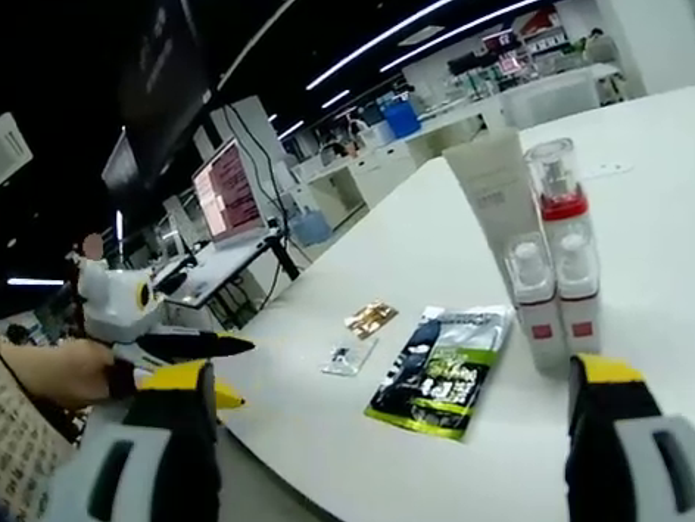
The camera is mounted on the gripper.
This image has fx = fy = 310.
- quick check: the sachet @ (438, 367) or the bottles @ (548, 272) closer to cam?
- The bottles.
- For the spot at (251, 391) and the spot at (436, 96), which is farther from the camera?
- The spot at (436, 96).
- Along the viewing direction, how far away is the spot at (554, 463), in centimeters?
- ~14.0cm.
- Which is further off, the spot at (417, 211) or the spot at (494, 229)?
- The spot at (417, 211).
